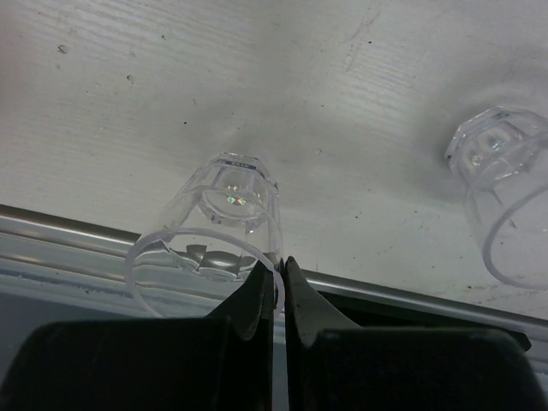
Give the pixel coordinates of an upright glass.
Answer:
(224, 210)

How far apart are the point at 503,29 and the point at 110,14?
174 mm

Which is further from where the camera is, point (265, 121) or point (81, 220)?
point (81, 220)

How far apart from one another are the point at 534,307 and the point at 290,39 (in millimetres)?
278

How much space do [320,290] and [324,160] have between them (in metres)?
0.112

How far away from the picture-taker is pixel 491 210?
20.7cm

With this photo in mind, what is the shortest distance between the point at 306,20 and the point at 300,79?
0.026 metres

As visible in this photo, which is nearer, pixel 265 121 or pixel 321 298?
pixel 321 298

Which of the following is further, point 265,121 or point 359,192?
point 359,192

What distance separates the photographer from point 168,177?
0.203 metres

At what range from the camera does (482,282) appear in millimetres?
251

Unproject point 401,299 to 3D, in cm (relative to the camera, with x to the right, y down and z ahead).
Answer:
(9.7, 7.1, 27.0)

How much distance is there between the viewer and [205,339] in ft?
0.109

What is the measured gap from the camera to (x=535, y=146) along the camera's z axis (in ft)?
0.586

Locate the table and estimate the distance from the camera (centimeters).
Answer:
[257,68], 16.1 centimeters

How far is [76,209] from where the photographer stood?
22.1 centimetres

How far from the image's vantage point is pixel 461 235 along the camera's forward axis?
0.727ft

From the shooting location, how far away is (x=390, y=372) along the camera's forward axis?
3.1cm

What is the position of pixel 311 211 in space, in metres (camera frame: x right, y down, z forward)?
(0.019, 0.000, 0.214)
